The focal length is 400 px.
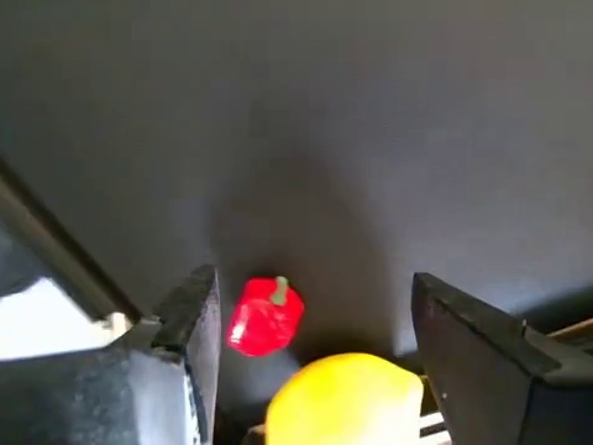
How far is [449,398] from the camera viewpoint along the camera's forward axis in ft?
0.266

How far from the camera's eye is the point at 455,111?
0.142 m

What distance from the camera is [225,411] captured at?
240 mm

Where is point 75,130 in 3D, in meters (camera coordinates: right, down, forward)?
(-0.097, -0.041, 0.181)

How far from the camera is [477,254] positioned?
163 mm

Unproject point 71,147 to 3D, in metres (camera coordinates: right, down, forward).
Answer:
(-0.102, -0.034, 0.185)

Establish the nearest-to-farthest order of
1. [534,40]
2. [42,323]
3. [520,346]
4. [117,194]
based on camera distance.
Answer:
[520,346] < [534,40] < [117,194] < [42,323]

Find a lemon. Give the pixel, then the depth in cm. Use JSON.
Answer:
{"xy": [346, 399], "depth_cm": 16.6}

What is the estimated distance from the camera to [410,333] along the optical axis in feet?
0.613

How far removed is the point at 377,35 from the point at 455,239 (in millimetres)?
84

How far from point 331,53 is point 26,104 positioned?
137 millimetres

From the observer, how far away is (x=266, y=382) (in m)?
0.222

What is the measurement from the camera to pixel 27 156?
0.632 feet

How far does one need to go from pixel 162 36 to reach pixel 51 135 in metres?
0.074

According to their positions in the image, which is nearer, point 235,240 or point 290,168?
point 290,168

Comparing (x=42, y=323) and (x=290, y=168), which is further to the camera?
(x=42, y=323)

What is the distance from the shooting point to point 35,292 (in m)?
0.227

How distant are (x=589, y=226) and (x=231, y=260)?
0.150 metres
